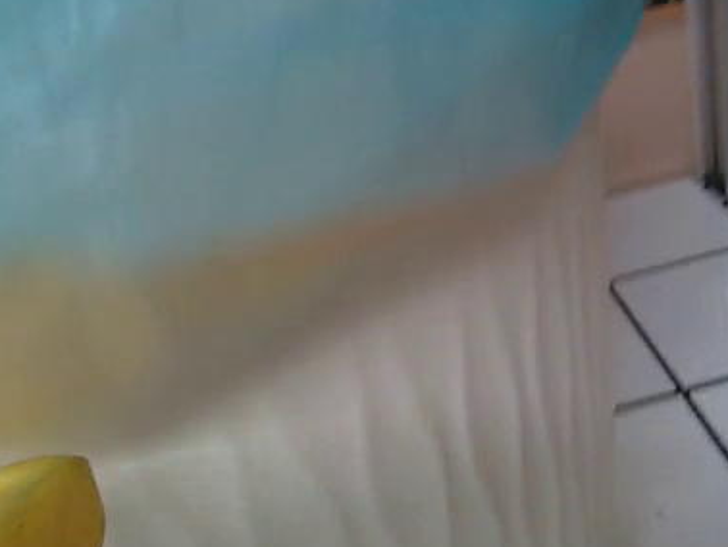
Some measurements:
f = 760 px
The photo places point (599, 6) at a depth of 10.4 cm.
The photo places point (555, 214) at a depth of 11.8 cm.
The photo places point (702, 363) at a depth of 35.6 cm.
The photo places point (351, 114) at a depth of 8.8 cm.
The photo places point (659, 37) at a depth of 50.5 cm.
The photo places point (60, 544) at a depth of 9.1 cm.
